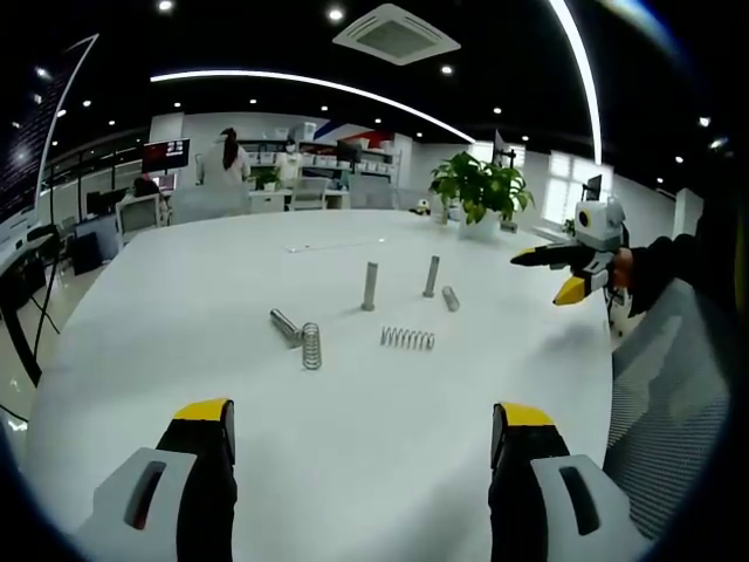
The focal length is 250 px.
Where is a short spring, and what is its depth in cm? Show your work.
Position in the image: (404, 338)
Edge pixels: (382, 335), (434, 342)
Span in the image = √((434 − 382)² + (342 − 335)²) = 52 px
Real span ≈ 5.4 cm
Depth = focal length × real span ÷ span in the image = 250 × 5.4 ÷ 52 = 26.0 cm
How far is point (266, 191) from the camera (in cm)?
295.7
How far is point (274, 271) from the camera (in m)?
0.385
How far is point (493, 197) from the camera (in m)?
0.744
